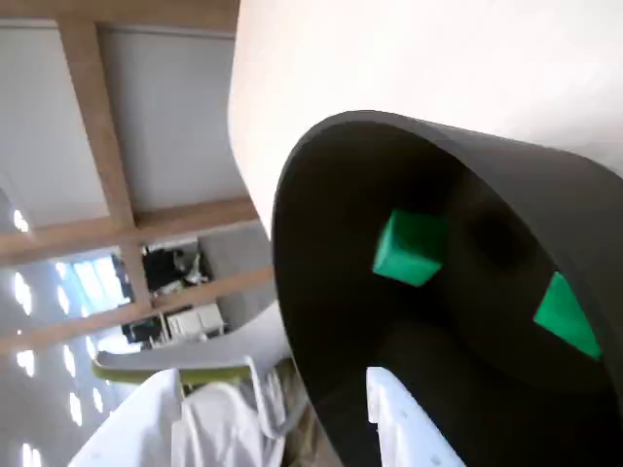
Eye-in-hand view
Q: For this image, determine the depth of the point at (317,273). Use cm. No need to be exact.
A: 19
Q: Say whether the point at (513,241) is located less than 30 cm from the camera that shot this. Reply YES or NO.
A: YES.
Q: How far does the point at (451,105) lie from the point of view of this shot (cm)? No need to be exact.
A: 16
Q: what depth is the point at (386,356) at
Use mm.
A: 195
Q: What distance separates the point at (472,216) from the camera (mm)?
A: 164
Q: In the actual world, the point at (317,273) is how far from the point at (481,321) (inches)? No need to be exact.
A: 3
